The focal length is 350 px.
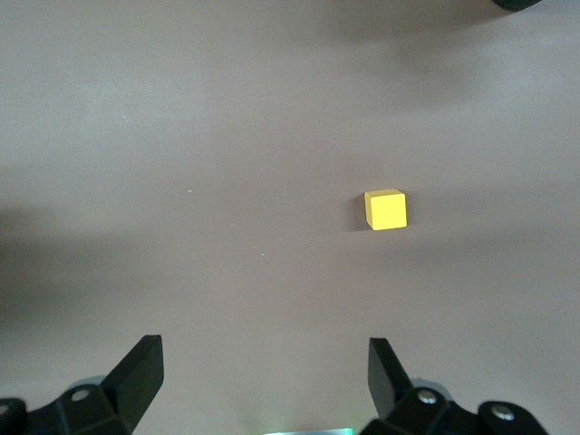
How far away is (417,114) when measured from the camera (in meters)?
0.514

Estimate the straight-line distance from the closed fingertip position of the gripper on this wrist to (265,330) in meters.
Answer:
0.459

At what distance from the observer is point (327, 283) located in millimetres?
580

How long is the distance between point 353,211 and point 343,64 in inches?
8.52

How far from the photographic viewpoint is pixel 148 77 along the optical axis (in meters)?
0.507

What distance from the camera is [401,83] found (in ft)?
1.654

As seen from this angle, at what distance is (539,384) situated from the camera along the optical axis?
621mm

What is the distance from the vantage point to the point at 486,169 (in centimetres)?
53.2

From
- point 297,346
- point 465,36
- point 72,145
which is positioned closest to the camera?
point 465,36

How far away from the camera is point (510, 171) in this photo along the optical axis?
1.746 feet

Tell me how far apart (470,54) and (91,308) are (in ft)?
2.364

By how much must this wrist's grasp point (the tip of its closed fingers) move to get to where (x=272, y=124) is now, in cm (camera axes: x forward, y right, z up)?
(35.7, -1.9, 20.0)

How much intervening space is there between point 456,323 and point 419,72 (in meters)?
0.410

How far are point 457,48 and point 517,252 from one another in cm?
33.1

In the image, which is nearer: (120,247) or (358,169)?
(358,169)

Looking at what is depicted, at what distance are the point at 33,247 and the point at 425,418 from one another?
0.664m

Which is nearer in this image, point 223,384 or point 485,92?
point 485,92

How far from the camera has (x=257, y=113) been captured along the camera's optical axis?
51.7 centimetres

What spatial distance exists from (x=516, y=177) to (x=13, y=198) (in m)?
0.788

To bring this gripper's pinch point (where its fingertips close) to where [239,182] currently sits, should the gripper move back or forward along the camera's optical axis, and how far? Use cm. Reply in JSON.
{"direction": "forward", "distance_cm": 37.8}

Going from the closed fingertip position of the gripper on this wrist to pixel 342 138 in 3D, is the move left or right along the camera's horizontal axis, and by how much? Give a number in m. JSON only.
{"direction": "right", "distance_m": 0.085}

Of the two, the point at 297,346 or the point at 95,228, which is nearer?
the point at 95,228

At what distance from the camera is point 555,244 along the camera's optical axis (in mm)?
559

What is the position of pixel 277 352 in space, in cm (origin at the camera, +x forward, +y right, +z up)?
(61.3, -2.5, -23.5)

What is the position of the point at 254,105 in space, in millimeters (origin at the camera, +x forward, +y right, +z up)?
(515, -56, 167)

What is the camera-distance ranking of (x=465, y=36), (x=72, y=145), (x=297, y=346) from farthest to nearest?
1. (x=297, y=346)
2. (x=72, y=145)
3. (x=465, y=36)

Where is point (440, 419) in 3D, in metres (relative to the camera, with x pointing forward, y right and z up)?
(0.096, 0.041, -0.056)
